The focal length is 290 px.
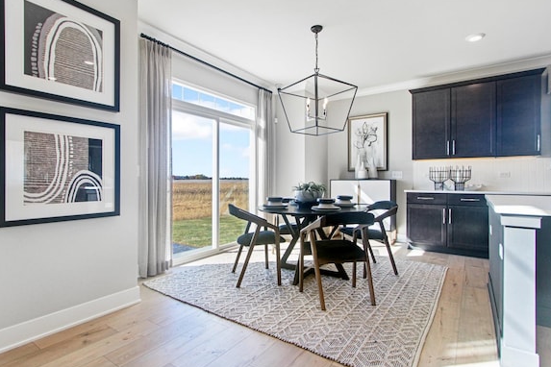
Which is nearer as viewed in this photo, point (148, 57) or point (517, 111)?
point (148, 57)

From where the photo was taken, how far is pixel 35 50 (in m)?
1.97

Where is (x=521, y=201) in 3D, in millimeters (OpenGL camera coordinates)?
(2024, -146, -2415)

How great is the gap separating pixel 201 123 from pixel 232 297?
245cm

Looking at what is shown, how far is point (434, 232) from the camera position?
432 centimetres

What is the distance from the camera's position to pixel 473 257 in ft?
13.3

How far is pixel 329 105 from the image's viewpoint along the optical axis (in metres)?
5.91

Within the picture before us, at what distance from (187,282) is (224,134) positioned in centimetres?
228

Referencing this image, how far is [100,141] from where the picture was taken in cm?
232

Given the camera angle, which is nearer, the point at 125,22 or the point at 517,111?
the point at 125,22

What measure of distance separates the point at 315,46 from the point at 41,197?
10.7ft

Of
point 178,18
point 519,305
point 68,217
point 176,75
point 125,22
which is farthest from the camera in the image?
point 176,75

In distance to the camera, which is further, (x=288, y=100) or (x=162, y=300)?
(x=288, y=100)

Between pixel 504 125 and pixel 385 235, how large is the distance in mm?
2480

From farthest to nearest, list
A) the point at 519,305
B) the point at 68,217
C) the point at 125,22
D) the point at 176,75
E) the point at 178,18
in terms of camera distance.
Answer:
the point at 176,75
the point at 178,18
the point at 125,22
the point at 68,217
the point at 519,305

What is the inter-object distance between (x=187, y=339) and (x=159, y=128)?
2251 millimetres

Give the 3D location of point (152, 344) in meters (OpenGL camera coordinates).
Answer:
(-0.82, -1.07, -1.93)

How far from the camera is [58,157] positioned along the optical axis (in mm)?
2069

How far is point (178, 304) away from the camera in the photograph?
257 cm

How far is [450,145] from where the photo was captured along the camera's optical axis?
4.40 meters

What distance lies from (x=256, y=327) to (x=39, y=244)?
1633mm

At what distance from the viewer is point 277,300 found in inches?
103

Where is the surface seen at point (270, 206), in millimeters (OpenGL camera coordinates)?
(-55, -254, -3271)
